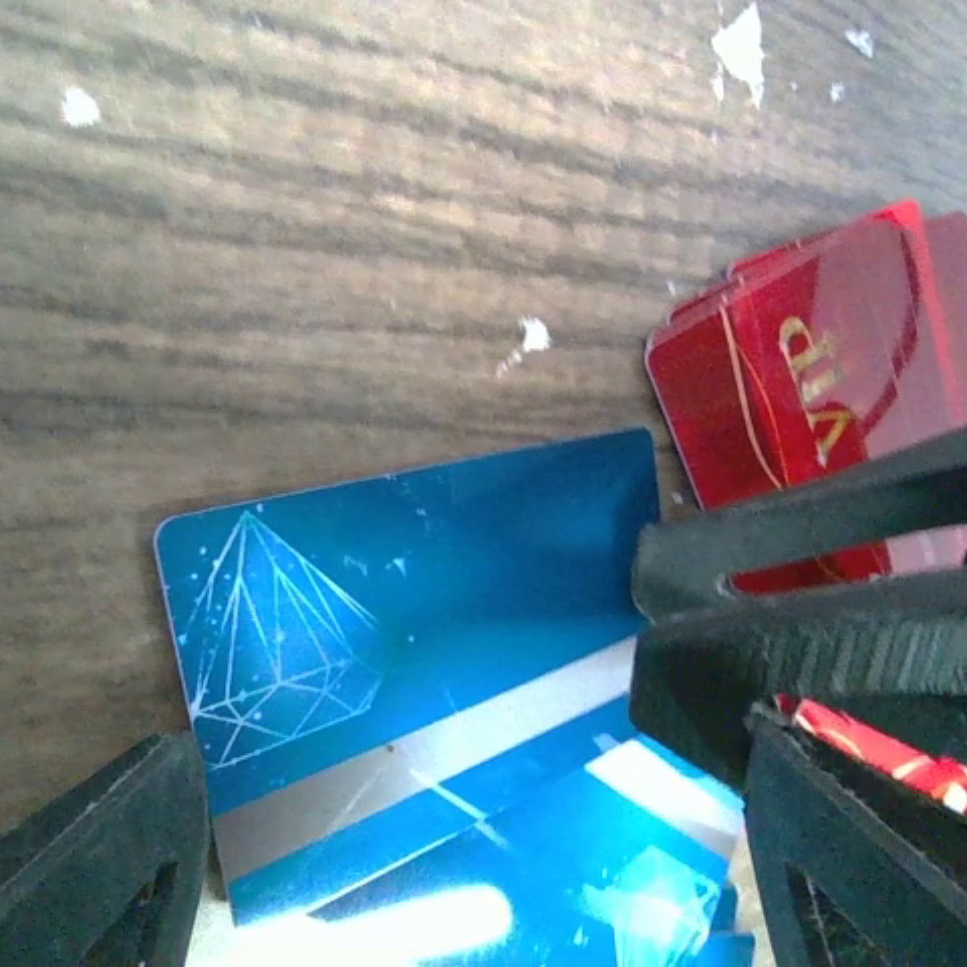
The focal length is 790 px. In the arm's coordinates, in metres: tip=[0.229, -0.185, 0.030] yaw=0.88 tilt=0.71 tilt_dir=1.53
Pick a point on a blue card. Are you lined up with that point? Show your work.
Blue card: pixel (405, 643)
Spot straight below the gripper: (399, 734)
Gap right in the picture ≈ 0.002 m
Gap up in the picture ≈ 0.012 m
Picture right, in the arm's axes = (cos(yaw), sin(yaw)) = (cos(0.88), sin(0.88)) = (0.637, 0.771)
Picture up, in the arm's axes = (-sin(yaw), cos(yaw)) = (-0.771, 0.637)
Move = gap right × picture right + gap up × picture up = 0.002 × (0.637, 0.771) + 0.012 × (-0.771, 0.637) = (-0.008, 0.009) m
New position = tip + move = (0.229, -0.185) + (-0.008, 0.009) = (0.221, -0.176) m
Distance to move = √((-0.008)² + 0.009²) = 0.012 m
Lined up (within 0.02 m)? 0.012 < 0.02, so yes
